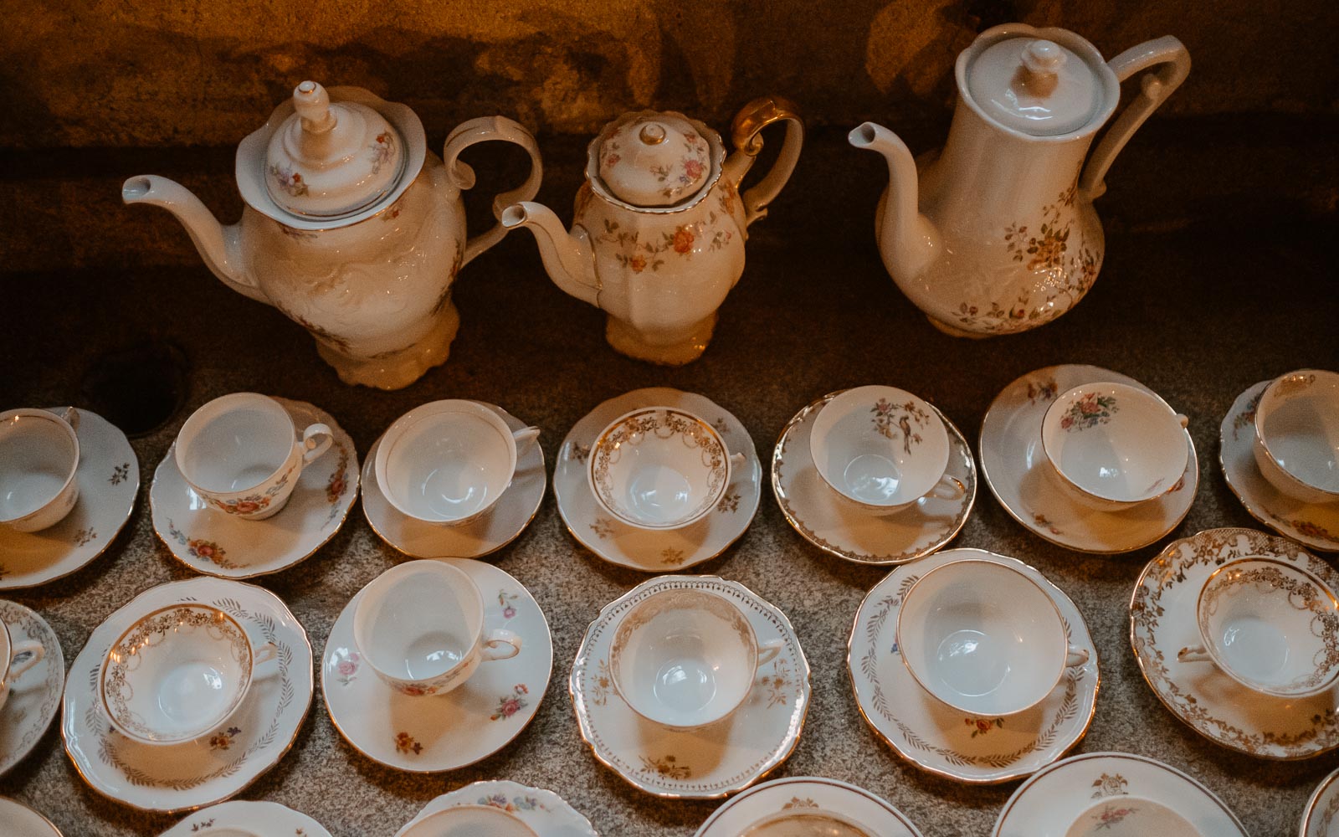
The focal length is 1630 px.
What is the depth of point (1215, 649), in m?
0.95
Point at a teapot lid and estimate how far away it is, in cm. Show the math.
Position in the image: (331, 156)
Endpoints: (265, 164), (403, 149)
Size in pixels = sqrt((403 - 265)^2 + (164 - 149)^2) = 139 px
Physical size ≈ 8.0 cm
Distance from the camera = focal length * physical size / size in pixels = 1630 * 8.0 / 139 = 93.8 cm
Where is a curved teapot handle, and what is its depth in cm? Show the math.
Position in the image: (1141, 105)
Endpoints: (1085, 192), (1172, 37)
Size in pixels = sqrt((1172 - 1085)^2 + (192 - 37)^2) = 178 px
Physical size ≈ 10.7 cm
Distance from the camera = focal length * physical size / size in pixels = 1630 * 10.7 / 178 = 98.0 cm
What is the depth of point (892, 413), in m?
1.05
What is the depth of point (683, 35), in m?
1.05
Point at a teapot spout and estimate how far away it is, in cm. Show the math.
Position in the image: (899, 205)
Endpoints: (879, 125), (917, 274)
Size in pixels = sqrt((917 - 879)^2 + (274 - 125)^2) = 154 px
Physical size ≈ 9.6 cm
Distance from the camera = focal length * physical size / size in pixels = 1630 * 9.6 / 154 = 101.6 cm
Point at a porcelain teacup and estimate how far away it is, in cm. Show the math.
Position in the image: (983, 638)
Endpoints: (903, 603), (1064, 673)
Size in pixels = sqrt((1064 - 903)^2 + (673 - 603)^2) = 176 px
Physical size ≈ 10.5 cm
Distance from the camera = focal length * physical size / size in pixels = 1630 * 10.5 / 176 = 97.2 cm
